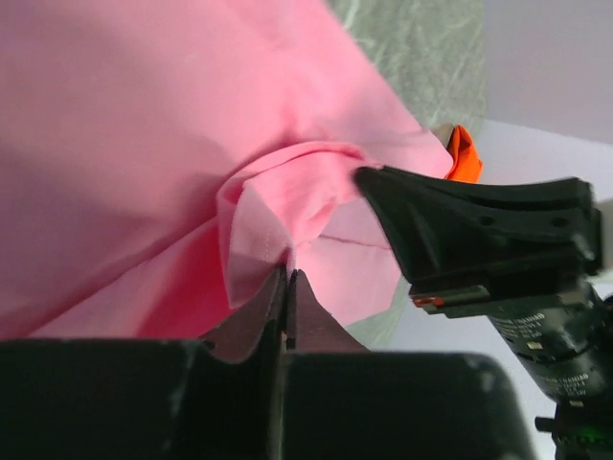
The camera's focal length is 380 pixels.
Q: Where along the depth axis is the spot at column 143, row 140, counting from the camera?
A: Around 6.0 in.
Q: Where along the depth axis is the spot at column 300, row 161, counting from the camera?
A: Around 8.8 in.
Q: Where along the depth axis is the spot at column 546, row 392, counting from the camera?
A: Around 9.7 in.
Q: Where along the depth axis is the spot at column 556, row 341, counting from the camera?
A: Around 8.5 in.
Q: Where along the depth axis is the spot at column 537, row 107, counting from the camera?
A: Around 26.9 in.
